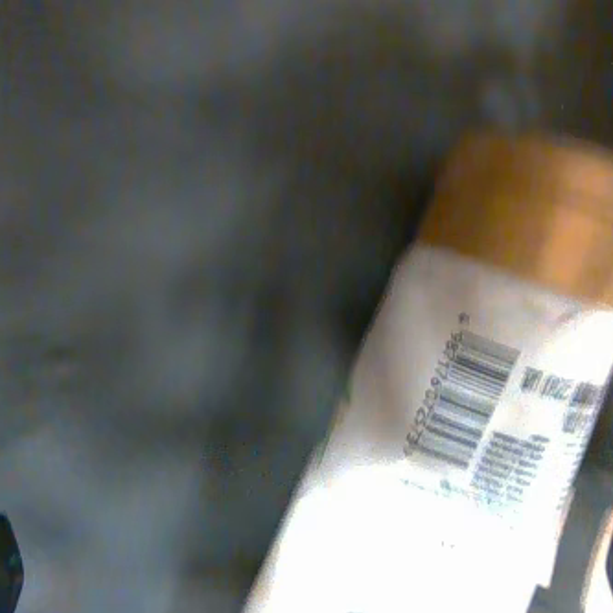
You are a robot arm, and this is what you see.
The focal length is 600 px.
I need to move sideways to line up with the tan cap, and the move is 1.9 inches to the right.
Measured along the approach axis, the fingertips are short of the tan cap by 1.9 inches.
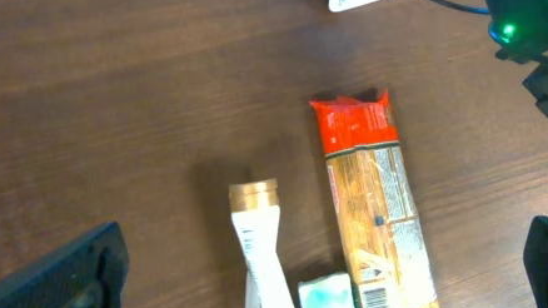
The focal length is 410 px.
I need to move sideways to line up with the tan cap, and the move is 2.8 inches to the left.
Measured along the approach axis, the fingertips are short of the tan cap by 9.3 inches.
